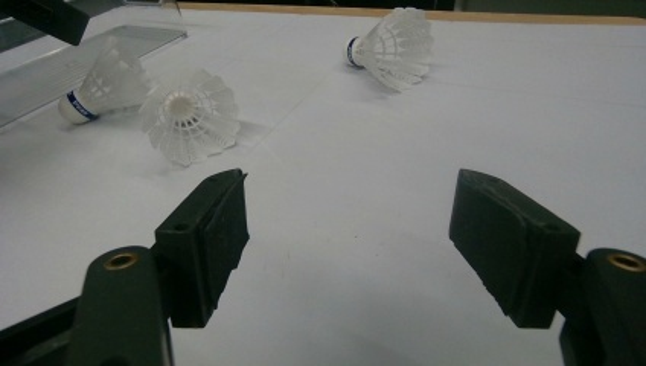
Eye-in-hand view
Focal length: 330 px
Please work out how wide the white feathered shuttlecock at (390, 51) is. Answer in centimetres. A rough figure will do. 6 cm.
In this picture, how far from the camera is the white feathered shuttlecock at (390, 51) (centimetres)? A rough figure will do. 28 cm.
